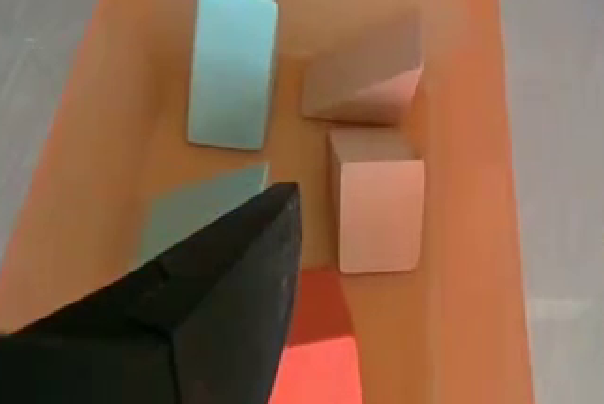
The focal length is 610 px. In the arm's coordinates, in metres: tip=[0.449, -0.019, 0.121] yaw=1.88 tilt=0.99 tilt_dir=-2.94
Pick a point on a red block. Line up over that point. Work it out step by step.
Red block: pixel (308, 389)
Going straight down, the gripper lands at: (364, 377)
Error right in the picture ~ -0.020 m
Error up in the picture ~ -0.008 m
Picture right, in the arm's axes = (cos(yaw), sin(yaw)) = (cos(1.88), sin(1.88)) = (-0.304, 0.953)
Picture up, in the arm's axes = (-sin(yaw), cos(yaw)) = (-0.953, -0.304)
Move = error right * picture right + error up * picture up = -0.020 * (-0.304, 0.953) + (-0.008) * (-0.953, -0.304) = (0.014, -0.017) m
Goal = tip + move = (0.449, -0.019) + (0.014, -0.017) = (0.463, -0.036) m
Length of the move = sqrt(0.014**2 + (-0.017)**2) = 0.022 m
Lined up already (within 0.02 m)? 0.022 >= 0.02, so no
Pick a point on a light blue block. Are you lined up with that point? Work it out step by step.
Light blue block: pixel (233, 68)
Going straight down, the gripper lands at: (364, 377)
Error right in the picture ~ -0.056 m
Error up in the picture ~ 0.100 m
Picture right, in the arm's axes = (cos(yaw), sin(yaw)) = (cos(1.88), sin(1.88)) = (-0.304, 0.953)
Picture up, in the arm's axes = (-sin(yaw), cos(yaw)) = (-0.953, -0.304)
Move = error right * picture right + error up * picture up = -0.056 * (-0.304, 0.953) + 0.100 * (-0.953, -0.304) = (-0.078, -0.084) m
Goal = tip + move = (0.449, -0.019) + (-0.078, -0.084) = (0.371, -0.103) m
Length of the move = sqrt((-0.078)**2 + (-0.084)**2) = 0.115 m
Lined up (within 0.02 m)? 0.115 >= 0.02, so no
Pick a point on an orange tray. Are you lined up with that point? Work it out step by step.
Orange tray: pixel (468, 156)
Going straight down, the gripper lands at: (364, 377)
Error right in the picture ~ 0.028 m
Error up in the picture ~ 0.062 m
Picture right, in the arm's axes = (cos(yaw), sin(yaw)) = (cos(1.88), sin(1.88)) = (-0.304, 0.953)
Picture up, in the arm's axes = (-sin(yaw), cos(yaw)) = (-0.953, -0.304)
Move = error right * picture right + error up * picture up = 0.028 * (-0.304, 0.953) + 0.062 * (-0.953, -0.304) = (-0.068, 0.008) m
Goal = tip + move = (0.449, -0.019) + (-0.068, 0.008) = (0.381, -0.011) m
Length of the move = sqrt((-0.068)**2 + 0.008**2) = 0.068 m
Lined up (within 0.02 m)? 0.068 >= 0.02, so no
